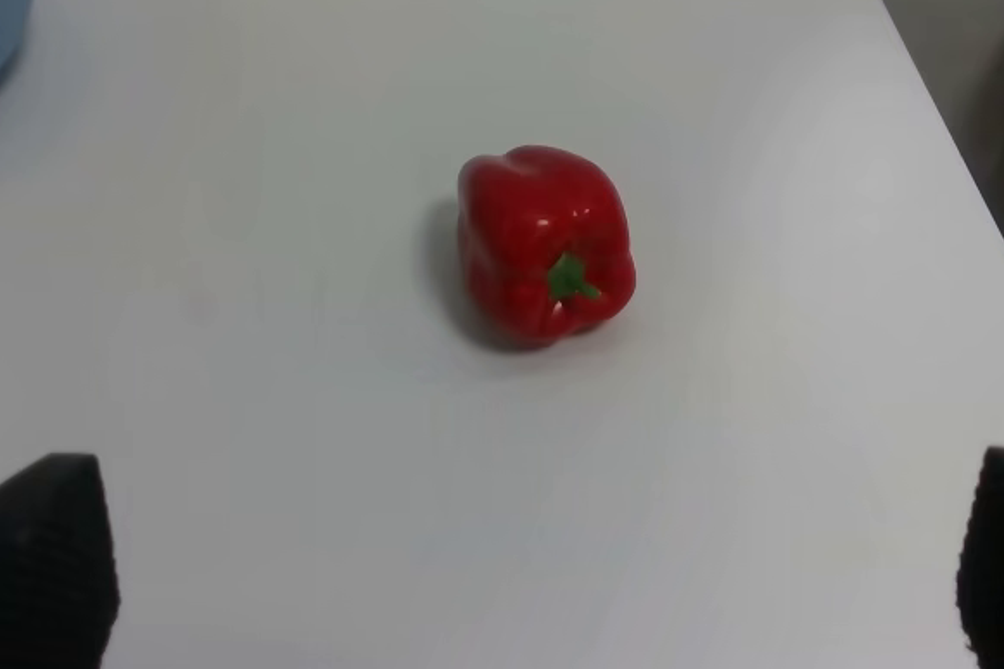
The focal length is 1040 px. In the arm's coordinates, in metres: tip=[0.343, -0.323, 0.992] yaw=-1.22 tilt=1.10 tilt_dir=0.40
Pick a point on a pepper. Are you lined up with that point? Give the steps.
Pepper: pixel (543, 246)
Spot straight below the gripper: below the picture
Error right in the picture ≈ -0.010 m
Error up in the picture ≈ 0.227 m
Picture right, in the arm's axes = (cos(yaw), sin(yaw)) = (cos(-1.22), sin(-1.22)) = (0.344, -0.939)
Picture up, in the arm's axes = (-sin(yaw), cos(yaw)) = (0.939, 0.344)
Move = error right × picture right + error up × picture up = -0.010 × (0.344, -0.939) + 0.227 × (0.939, 0.344) = (0.210, 0.087) m
New position = tip + move = (0.343, -0.323) + (0.210, 0.087) = (0.553, -0.236) m
Length of the move = √(0.210² + 0.087²) = 0.227 m
Lined up (within 0.02 m)? 0.227 ≥ 0.02, so no
